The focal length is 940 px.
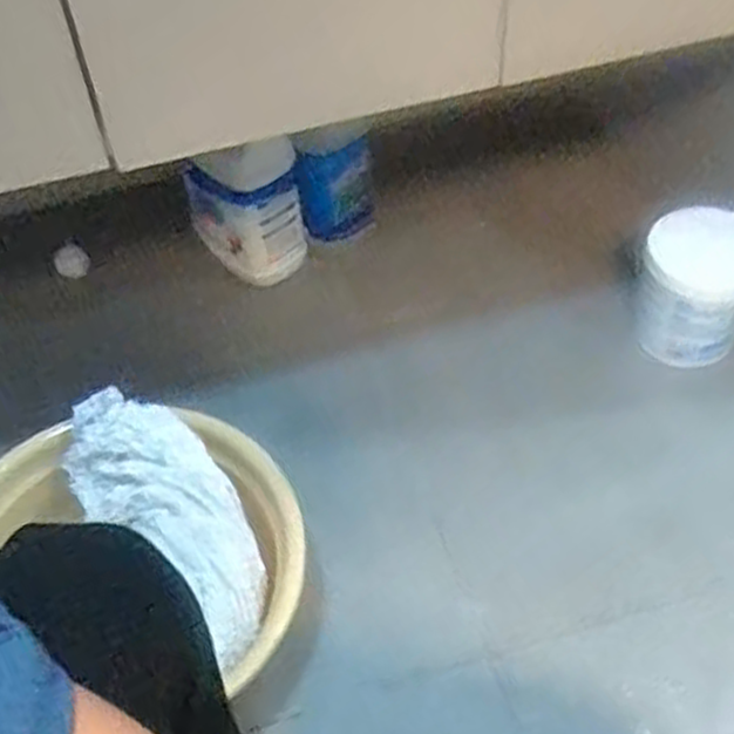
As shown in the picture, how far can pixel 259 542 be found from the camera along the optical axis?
770 millimetres

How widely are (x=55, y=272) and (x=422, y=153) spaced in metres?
0.447

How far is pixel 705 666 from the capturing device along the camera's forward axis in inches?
31.36

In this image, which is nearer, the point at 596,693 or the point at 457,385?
the point at 596,693

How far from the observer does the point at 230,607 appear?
0.710 m

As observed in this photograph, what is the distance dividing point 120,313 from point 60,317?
0.072 metres

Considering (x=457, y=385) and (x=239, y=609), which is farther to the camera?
(x=457, y=385)

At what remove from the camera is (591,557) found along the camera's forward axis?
0.856 m

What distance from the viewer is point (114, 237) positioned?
1.084 m

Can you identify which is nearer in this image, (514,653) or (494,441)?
(514,653)

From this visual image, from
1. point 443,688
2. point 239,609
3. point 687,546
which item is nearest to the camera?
point 239,609

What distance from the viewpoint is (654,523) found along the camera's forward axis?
34.79 inches

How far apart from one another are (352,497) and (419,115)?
15.87 inches

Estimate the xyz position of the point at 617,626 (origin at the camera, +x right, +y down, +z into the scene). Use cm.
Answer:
(21.4, 22.3, 81.3)

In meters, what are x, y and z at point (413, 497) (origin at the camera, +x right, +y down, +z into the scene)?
(0.045, 0.127, 0.911)

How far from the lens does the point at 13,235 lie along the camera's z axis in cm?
105.9

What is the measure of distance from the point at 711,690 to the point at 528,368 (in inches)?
13.40

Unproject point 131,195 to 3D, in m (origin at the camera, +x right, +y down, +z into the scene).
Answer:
(-0.268, -0.196, 1.063)

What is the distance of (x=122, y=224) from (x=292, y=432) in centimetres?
34.1

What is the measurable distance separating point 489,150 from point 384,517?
421 millimetres

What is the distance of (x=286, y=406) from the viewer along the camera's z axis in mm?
946

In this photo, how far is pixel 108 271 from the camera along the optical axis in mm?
1100

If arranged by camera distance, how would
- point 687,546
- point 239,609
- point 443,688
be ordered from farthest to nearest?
1. point 687,546
2. point 443,688
3. point 239,609
